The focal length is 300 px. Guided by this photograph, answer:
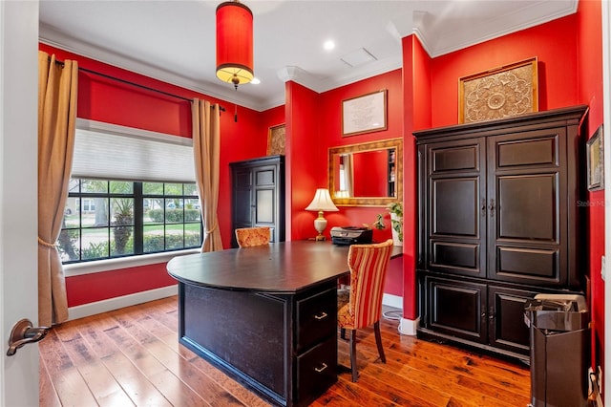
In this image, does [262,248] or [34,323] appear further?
[262,248]

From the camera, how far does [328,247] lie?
3.23 m

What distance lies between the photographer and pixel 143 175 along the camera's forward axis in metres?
3.76

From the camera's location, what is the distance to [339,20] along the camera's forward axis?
9.45ft

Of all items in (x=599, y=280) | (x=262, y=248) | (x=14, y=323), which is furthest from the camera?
(x=262, y=248)

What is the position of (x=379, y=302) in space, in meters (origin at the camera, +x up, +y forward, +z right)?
(-0.77, 2.31, 0.58)

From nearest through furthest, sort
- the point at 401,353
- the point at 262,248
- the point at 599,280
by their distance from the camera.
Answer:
the point at 599,280, the point at 401,353, the point at 262,248

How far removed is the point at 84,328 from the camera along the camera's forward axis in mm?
3006

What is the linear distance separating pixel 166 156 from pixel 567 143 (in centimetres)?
420

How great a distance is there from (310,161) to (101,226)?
2.75 metres

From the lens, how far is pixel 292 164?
3936mm

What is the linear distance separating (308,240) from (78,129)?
2.91 metres

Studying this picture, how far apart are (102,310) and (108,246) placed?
75cm

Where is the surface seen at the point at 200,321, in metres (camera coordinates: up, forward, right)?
(-0.98, 2.45, -0.87)

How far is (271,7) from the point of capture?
2.68 metres

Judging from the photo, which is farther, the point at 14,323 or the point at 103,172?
the point at 103,172

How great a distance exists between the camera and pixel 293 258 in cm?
263

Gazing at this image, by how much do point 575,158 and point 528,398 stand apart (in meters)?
1.69

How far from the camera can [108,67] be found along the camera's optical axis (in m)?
3.49

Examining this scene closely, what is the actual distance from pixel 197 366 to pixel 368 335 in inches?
61.2

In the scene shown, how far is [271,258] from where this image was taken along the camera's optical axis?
2.64 meters

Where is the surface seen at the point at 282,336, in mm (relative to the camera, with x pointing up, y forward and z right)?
(-840, 1862, -148)
